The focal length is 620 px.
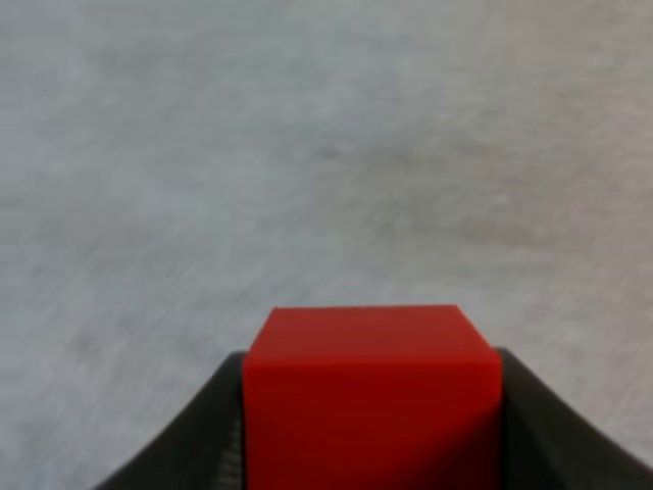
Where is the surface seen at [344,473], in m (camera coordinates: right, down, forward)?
(0.002, 0.036, 0.103)

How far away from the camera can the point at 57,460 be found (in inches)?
13.08

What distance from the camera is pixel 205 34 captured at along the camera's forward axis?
1.127ft

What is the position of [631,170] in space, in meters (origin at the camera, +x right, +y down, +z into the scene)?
(0.160, -0.045, 0.337)

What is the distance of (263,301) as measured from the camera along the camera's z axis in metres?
0.34

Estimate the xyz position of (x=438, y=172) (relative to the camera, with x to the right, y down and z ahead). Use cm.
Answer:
(5.7, -4.5, 33.8)

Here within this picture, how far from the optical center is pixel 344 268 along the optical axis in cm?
33.6

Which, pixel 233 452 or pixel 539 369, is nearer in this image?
pixel 233 452

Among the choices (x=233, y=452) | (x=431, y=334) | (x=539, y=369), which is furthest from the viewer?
(x=539, y=369)

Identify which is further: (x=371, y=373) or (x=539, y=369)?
(x=539, y=369)

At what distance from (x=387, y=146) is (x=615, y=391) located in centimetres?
17.8

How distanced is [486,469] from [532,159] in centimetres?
26.3

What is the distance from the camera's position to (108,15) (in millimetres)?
345

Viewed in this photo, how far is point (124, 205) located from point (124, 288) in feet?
0.15

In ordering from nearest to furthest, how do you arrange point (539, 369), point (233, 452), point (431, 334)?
1. point (233, 452)
2. point (431, 334)
3. point (539, 369)

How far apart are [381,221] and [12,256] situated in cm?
20.0

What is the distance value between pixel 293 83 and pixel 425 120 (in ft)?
0.25

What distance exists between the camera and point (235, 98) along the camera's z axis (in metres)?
0.34

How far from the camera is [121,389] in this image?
334mm

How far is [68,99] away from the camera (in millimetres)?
342

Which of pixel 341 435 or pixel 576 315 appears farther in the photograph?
pixel 576 315

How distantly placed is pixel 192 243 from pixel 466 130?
6.36 inches

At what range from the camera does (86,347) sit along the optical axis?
0.34m
